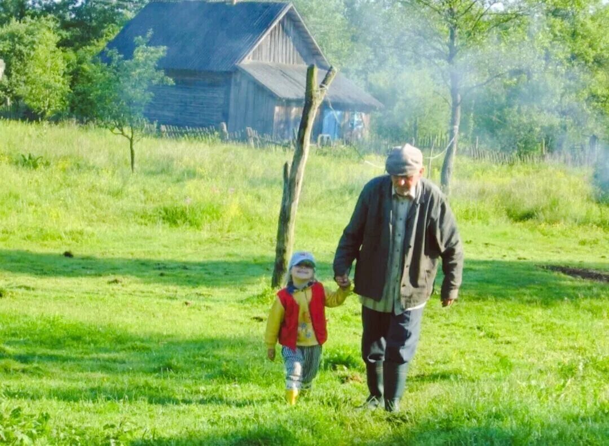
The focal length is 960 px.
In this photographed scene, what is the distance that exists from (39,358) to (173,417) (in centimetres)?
288

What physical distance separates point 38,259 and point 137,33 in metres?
36.3

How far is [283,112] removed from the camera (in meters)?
44.4

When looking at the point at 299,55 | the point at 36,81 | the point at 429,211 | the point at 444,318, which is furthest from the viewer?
the point at 299,55

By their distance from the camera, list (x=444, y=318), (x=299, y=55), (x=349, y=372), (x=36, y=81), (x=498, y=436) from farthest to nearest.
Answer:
(x=299, y=55) → (x=36, y=81) → (x=444, y=318) → (x=349, y=372) → (x=498, y=436)

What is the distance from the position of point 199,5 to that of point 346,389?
145 ft

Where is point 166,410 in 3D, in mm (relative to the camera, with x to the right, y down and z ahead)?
(-983, 1333, 6824)

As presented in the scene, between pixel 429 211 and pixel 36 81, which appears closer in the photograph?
pixel 429 211

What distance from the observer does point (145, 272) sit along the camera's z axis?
49.1 ft

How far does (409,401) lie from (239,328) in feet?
13.4

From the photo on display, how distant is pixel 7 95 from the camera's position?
44938 mm

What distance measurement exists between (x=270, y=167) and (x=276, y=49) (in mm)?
22112

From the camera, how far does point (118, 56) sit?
27156 mm

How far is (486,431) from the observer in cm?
549

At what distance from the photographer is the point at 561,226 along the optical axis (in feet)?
76.5

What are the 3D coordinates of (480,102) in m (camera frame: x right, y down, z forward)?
(8.61, -5.88, 46.75)

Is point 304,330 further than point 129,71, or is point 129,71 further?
point 129,71

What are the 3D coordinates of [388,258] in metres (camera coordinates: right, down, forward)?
(0.59, 0.25, 6.76)

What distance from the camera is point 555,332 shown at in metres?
11.2

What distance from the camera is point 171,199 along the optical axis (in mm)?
20328

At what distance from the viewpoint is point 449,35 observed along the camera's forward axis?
27609 millimetres

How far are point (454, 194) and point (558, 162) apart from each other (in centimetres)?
1018

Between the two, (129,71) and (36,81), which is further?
(36,81)
